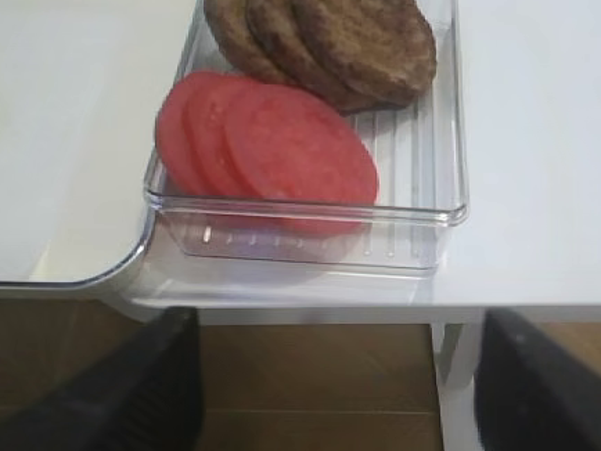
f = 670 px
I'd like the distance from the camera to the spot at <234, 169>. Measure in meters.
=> Looks like 0.28 m.
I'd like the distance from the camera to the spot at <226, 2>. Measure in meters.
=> Looks like 0.33 m.
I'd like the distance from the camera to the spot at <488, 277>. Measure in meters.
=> Looks like 0.31 m.
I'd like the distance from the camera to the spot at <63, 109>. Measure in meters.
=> Looks like 0.37 m.
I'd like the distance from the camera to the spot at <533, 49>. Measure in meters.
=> Looks like 0.40 m.
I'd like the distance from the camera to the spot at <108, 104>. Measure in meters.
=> Looks like 0.37 m.
